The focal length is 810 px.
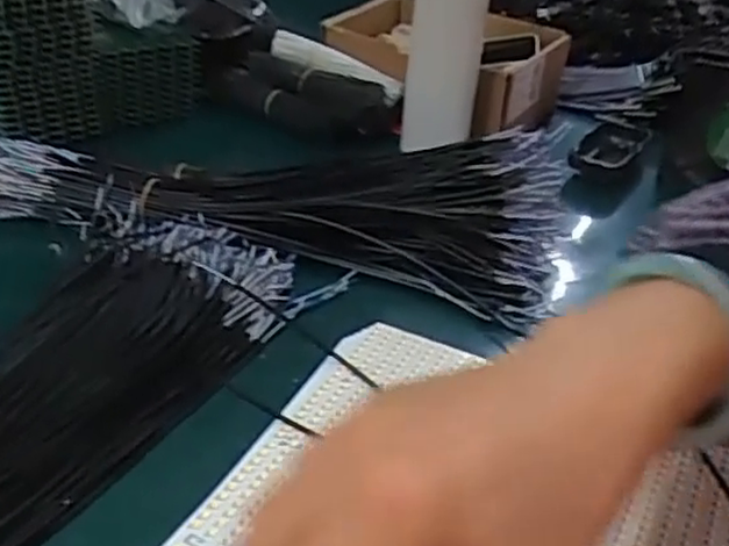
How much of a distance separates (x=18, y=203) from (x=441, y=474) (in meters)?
0.527

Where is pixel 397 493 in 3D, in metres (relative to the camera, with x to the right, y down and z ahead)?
(0.008, 0.056, 0.205)

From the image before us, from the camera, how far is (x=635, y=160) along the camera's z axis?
0.776 meters

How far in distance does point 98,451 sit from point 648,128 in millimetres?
659

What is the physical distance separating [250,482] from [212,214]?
0.283 meters

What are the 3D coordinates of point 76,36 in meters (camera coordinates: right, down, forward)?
(-0.267, -0.219, 0.750)

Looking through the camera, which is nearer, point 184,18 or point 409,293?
point 409,293

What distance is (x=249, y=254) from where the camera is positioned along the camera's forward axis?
1.916ft

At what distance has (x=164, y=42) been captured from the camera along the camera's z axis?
81.1cm

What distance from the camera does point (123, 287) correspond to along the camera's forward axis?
0.481m

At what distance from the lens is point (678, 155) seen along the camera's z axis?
77.7cm

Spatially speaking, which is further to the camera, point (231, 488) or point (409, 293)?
point (409, 293)

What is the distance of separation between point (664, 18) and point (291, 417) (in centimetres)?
93.3

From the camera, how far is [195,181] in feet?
2.086

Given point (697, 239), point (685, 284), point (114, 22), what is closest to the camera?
point (685, 284)

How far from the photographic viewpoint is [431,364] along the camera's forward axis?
0.459 m

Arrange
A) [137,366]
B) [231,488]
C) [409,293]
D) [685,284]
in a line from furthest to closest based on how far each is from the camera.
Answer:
[409,293], [137,366], [231,488], [685,284]

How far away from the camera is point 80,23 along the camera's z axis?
0.752 metres

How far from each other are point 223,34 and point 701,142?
494 mm

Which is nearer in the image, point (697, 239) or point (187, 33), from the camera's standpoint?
point (697, 239)

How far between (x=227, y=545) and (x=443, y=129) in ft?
2.312

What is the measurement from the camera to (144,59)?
0.808 meters

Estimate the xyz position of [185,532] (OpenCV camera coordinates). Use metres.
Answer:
(-0.077, 0.112, 0.347)
